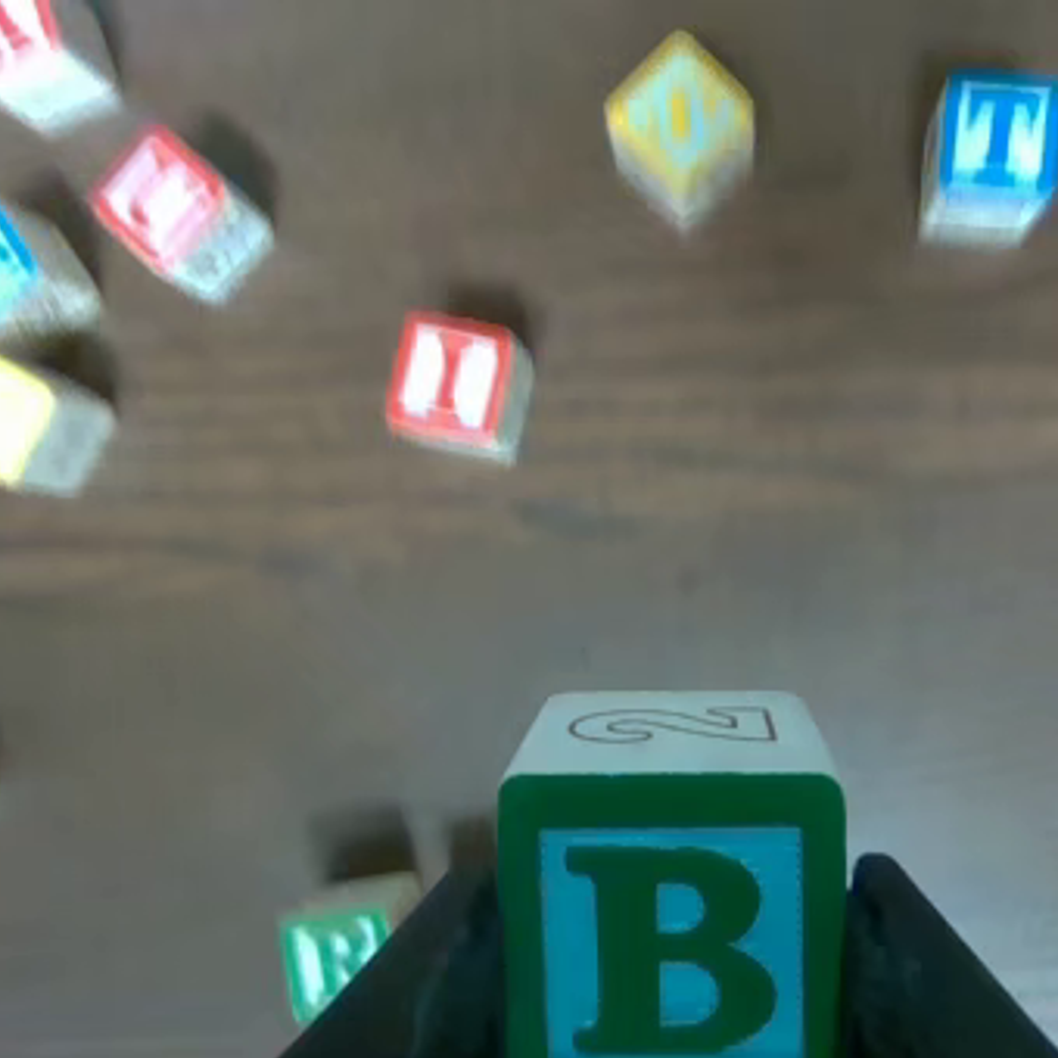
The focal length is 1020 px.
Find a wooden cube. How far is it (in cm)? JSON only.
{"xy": [670, 813], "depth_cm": 7.7}
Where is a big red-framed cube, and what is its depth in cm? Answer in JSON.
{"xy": [455, 406], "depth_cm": 26.9}
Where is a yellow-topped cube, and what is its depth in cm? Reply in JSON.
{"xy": [14, 421], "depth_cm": 28.1}
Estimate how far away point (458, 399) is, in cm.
26.9
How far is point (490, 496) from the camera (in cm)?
30.0
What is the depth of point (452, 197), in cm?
30.3
